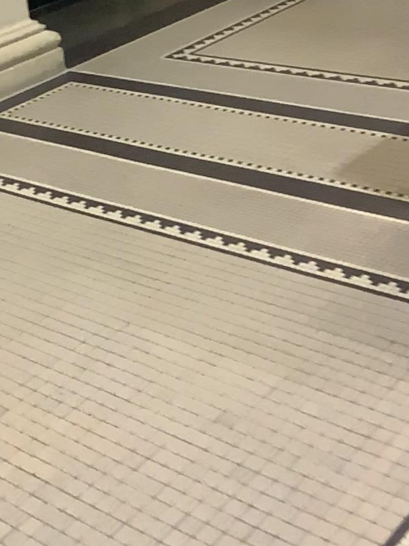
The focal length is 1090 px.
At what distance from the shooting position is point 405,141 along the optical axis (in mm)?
3816

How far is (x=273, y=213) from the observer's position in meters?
3.38

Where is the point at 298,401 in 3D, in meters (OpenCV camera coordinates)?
(0.21, 0.28, 2.51)

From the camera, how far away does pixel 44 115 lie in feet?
14.2

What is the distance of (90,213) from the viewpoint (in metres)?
3.49

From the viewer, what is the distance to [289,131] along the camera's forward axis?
3.96m

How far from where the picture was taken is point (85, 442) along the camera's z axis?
2.43 metres

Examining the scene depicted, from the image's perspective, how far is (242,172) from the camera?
367cm

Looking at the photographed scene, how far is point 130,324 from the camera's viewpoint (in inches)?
112

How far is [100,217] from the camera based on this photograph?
3.45m
